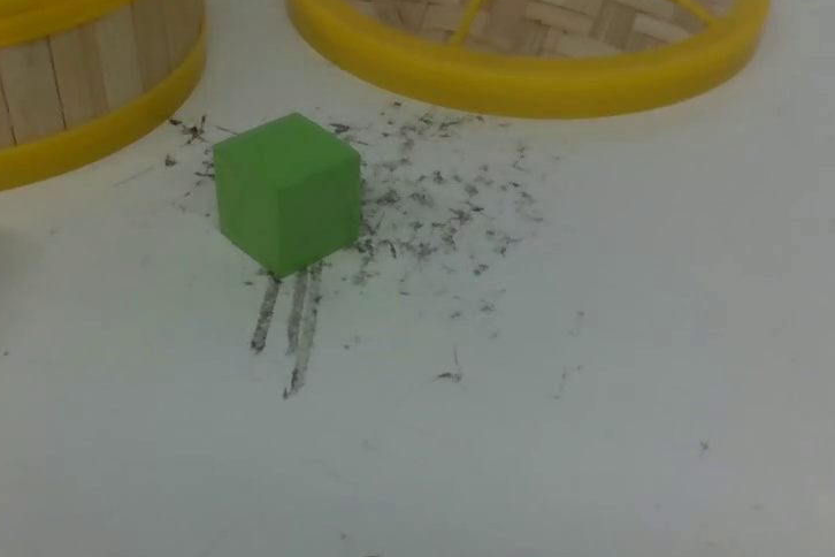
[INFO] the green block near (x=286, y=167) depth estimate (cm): 32.4
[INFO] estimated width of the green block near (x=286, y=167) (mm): 51
